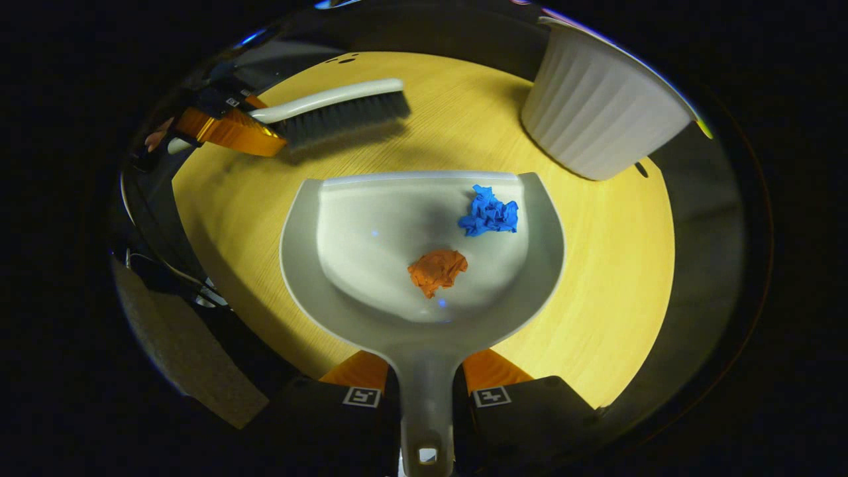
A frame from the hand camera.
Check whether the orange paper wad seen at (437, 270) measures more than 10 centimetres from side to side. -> No
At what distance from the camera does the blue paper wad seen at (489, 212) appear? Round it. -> Roughly 17 centimetres from the viewpoint.
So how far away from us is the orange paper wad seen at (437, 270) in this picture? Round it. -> Close to 17 centimetres.
